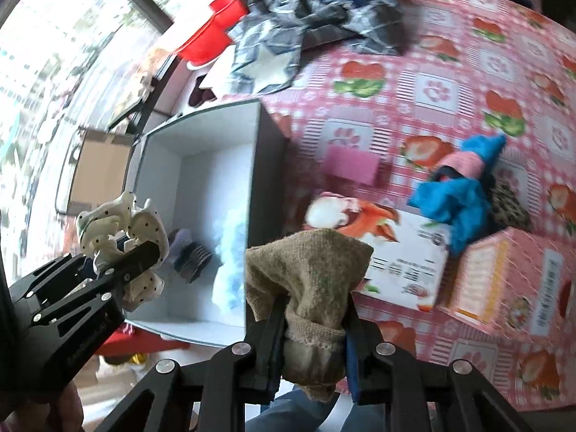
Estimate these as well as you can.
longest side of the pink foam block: 2.7 inches
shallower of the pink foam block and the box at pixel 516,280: The box
